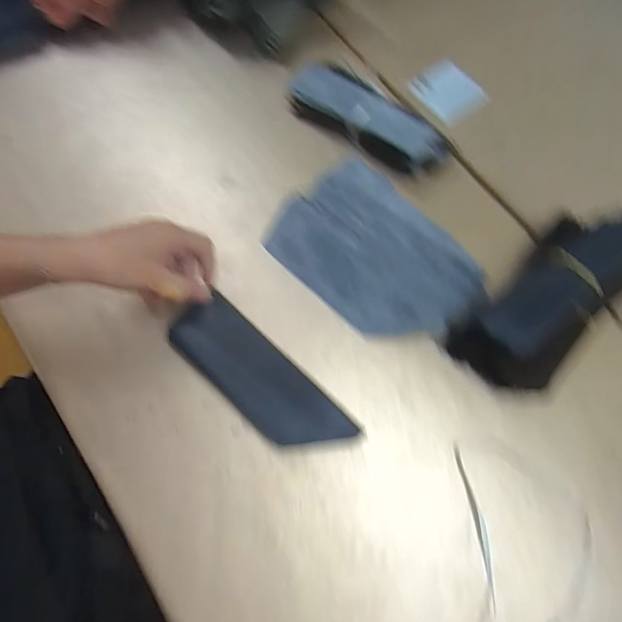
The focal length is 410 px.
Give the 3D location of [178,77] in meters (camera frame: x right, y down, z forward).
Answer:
(-0.173, -0.304, 0.540)

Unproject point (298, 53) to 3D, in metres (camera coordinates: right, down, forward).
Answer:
(-0.017, -0.357, 0.573)

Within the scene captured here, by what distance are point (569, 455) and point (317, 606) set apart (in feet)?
0.891

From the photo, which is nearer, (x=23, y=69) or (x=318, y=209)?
(x=318, y=209)

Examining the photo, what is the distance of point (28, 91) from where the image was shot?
51.2 centimetres

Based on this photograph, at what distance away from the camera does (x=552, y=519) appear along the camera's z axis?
38.8 centimetres

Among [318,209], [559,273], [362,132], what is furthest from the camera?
[362,132]

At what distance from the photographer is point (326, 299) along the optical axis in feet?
1.451

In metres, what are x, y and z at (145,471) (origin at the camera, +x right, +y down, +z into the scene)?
(-0.149, 0.145, 0.374)

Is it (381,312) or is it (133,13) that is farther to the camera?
(133,13)

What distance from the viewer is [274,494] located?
0.376 meters

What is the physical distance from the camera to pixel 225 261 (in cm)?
45.2

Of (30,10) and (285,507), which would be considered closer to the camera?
(285,507)

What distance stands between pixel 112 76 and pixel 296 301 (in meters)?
0.383

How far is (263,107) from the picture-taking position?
21.22 inches

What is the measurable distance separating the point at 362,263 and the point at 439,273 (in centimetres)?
8.1

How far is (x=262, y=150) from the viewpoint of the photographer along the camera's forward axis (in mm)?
517

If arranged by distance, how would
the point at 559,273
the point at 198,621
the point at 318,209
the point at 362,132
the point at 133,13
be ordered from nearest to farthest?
the point at 198,621 → the point at 559,273 → the point at 318,209 → the point at 362,132 → the point at 133,13

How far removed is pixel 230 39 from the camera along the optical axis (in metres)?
0.555

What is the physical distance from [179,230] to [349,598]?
1.143ft

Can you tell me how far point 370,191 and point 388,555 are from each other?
35.8cm

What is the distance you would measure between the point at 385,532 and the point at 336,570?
0.174 ft

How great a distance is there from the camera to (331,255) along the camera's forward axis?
42.7 cm
